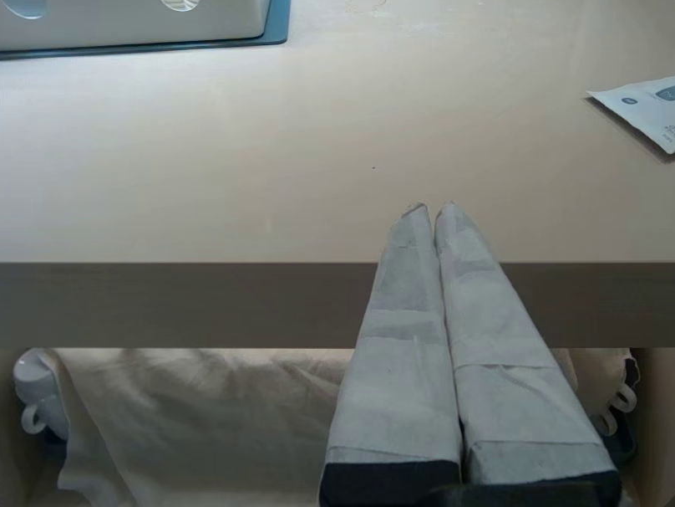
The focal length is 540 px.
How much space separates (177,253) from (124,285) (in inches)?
1.66

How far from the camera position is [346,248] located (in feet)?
1.09

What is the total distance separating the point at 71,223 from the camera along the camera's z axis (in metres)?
0.37

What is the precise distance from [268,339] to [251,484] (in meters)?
0.42

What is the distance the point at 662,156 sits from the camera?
1.231 ft

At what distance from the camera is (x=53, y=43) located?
0.54 metres

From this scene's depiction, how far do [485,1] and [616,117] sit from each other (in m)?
0.26

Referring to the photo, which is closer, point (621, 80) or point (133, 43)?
point (621, 80)

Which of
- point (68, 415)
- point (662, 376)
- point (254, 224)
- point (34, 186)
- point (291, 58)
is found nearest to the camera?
point (254, 224)

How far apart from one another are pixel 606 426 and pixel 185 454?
0.54 m

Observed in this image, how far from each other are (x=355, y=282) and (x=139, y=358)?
44.5 cm

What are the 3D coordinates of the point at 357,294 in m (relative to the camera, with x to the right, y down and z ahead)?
(0.013, 0.025, 0.340)

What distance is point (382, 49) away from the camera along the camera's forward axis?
1.711 ft

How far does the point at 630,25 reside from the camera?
1.745ft

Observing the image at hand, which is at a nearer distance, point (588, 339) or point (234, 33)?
point (588, 339)

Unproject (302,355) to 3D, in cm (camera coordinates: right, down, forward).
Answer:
(-4.0, 12.2, 65.9)

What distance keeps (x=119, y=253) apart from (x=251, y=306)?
86 mm

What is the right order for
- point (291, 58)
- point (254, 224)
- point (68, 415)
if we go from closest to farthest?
point (254, 224), point (291, 58), point (68, 415)

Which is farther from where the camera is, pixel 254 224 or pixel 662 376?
pixel 662 376

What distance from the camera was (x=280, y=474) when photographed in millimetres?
714

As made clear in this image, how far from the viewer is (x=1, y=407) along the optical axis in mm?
693

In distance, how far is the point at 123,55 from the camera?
0.54 m

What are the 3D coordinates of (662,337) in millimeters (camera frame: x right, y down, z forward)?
(225, 58, 357)
